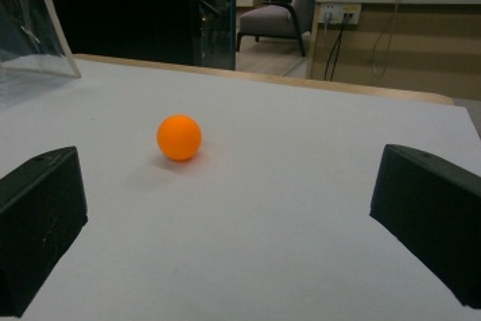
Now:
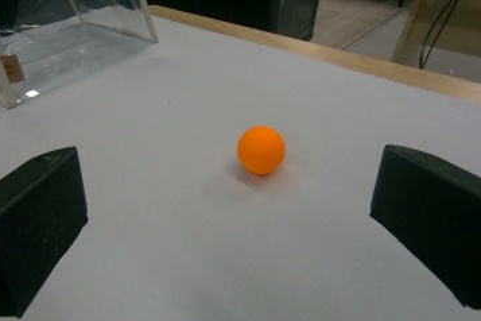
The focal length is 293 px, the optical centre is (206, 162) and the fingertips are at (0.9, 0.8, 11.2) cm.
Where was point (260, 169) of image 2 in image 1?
[179, 153]
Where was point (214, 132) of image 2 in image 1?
[138, 137]
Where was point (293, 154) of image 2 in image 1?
[211, 142]
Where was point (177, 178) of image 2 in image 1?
[100, 174]
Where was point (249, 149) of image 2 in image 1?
[168, 135]
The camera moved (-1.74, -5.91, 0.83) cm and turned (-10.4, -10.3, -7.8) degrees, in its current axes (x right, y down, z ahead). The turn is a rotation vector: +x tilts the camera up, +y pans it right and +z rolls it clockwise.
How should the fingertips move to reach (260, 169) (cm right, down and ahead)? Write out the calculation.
Same point in image 1: (179, 153)
Lens distortion: small
With the camera's turn undone = (179, 153) rotated by (10.4, 10.3, 7.8) degrees = (237, 99)
Shift in y = 99 - 169 = -70 px
Pixels from centre = 99 - 162 = -63 px
Depth = (focal length · move down - pixels from centre · move ahead) / shift = (293 · (-5.91) - (-63) · 0.83) / (-70) = (-1731.63 - (-52.29)) / (-70) = -1679.34 / (-70) = 24.0 cm
Right of the camera = (x - centre x) · depth / focal length = (260 - 206) · 24.0 / 293 = 4.4 cm
Down from the camera = (y - centre y) · depth / focal length = (169 - 162) · 24.0 / 293 = 0.6 cm
Offset = (right, down, depth) - fingertips = (4.4, 0.6, 24.0) - (0.9, 0.8, 11.2) = (3.5, -0.2, 12.8) cm
Is that point where the fingertips would close? no
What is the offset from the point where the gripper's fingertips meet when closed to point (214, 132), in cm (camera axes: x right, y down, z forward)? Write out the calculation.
Same point in image 1: (138, 137)
Lens distortion: small
With the camera's turn undone = (138, 137) rotated by (10.4, 10.3, 7.8) degrees = (198, 78)
Shift in y = 78 - 132 = -54 px
Pixels from centre = 78 - 162 = -84 px
Depth = (focal length · move down - pixels from centre · move ahead) / shift = (293 · (-5.91) - (-84) · 0.83) / (-54) = (-1731.63 - (-69.72)) / (-54) = -1661.91 / (-54) = 30.8 cm
Right of the camera = (x - centre x) · depth / focal length = (214 - 206) · 30.8 / 293 = 0.8 cm
Down from the camera = (y - centre y) · depth / focal length = (132 - 162) · 30.8 / 293 = -3.2 cm
Offset = (right, down, depth) - fingertips = (0.8, -3.2, 30.8) - (0.9, 0.8, 11.2) = (-0.1, -4.0, 19.6) cm
Is that point where the fingertips would close? no
